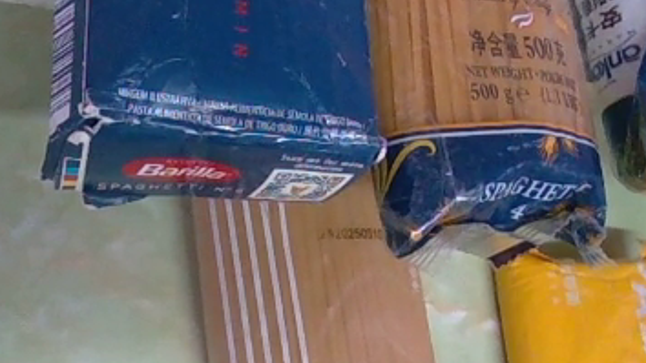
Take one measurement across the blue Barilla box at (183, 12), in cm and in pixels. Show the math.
Actual size: about 7.2 cm
Edges: (55, 12), (365, 12)
Apparent size = 365 - 55 = 310 px
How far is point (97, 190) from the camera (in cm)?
16.4
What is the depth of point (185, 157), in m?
0.154
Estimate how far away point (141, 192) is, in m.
0.169
